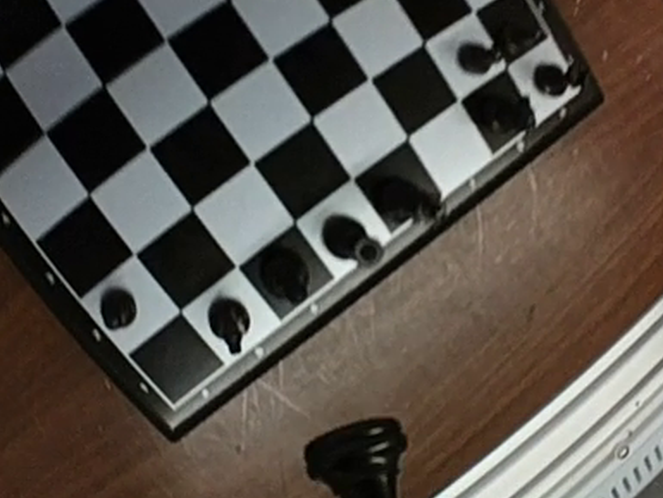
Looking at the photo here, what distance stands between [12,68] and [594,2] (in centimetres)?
29.9

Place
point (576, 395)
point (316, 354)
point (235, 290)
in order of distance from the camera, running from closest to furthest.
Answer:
point (235, 290) → point (316, 354) → point (576, 395)

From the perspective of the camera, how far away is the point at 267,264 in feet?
0.82

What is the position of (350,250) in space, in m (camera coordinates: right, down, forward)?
(0.008, 0.001, 0.256)

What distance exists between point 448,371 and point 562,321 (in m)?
0.08

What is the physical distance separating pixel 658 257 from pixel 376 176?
20.2cm

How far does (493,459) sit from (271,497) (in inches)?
5.17

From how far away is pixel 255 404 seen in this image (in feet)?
0.91

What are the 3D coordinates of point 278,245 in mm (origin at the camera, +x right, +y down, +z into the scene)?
(-23, -1, 251)

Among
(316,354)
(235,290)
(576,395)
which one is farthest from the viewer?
(576,395)

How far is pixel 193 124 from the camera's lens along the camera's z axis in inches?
9.21

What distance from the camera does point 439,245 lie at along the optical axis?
287 mm

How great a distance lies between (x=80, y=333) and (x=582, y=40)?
11.68 inches

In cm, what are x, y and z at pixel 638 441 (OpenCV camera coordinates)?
(20.8, 13.4, 34.5)

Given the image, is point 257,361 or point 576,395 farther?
point 576,395

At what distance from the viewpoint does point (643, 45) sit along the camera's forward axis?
0.30 meters

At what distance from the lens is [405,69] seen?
25.1cm

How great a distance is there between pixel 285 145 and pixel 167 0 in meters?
0.08

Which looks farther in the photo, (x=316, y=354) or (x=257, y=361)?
(x=316, y=354)

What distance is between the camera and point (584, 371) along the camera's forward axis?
0.33m

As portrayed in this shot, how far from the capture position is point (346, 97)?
0.810 ft

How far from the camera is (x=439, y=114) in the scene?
0.847 ft

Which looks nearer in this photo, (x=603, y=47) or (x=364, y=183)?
(x=364, y=183)
